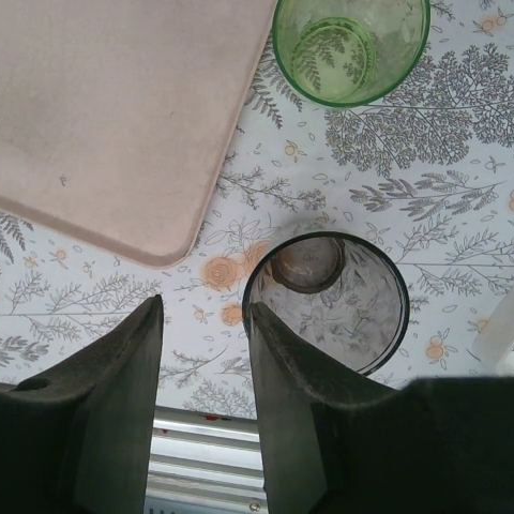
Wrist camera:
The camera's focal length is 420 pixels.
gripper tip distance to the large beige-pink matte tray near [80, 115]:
26.3 centimeters
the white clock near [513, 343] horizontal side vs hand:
Right
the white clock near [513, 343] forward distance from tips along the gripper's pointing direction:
6.5 centimeters
